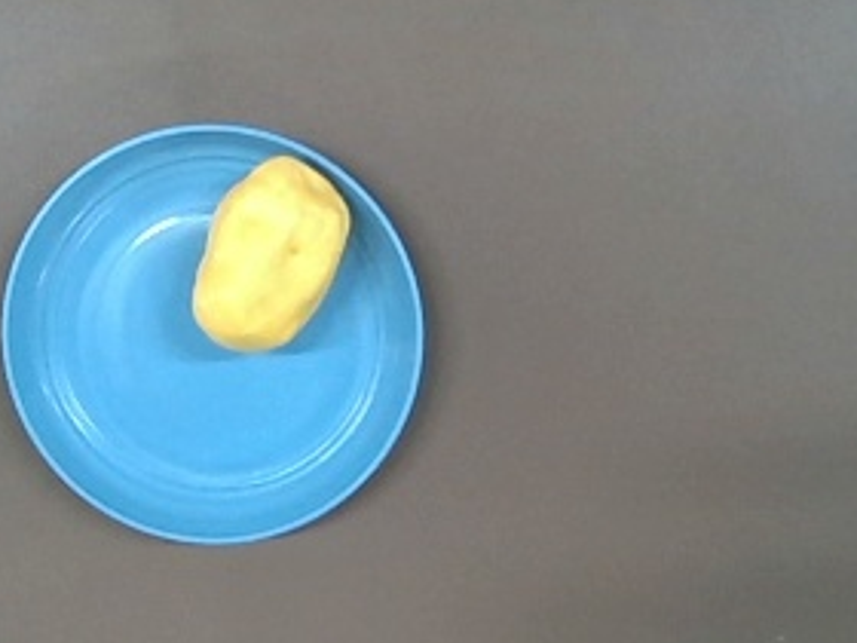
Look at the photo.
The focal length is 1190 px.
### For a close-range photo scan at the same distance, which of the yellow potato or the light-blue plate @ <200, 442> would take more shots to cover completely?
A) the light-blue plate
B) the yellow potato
A) the light-blue plate

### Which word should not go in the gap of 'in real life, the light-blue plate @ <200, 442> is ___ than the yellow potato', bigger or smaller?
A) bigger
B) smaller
B) smaller

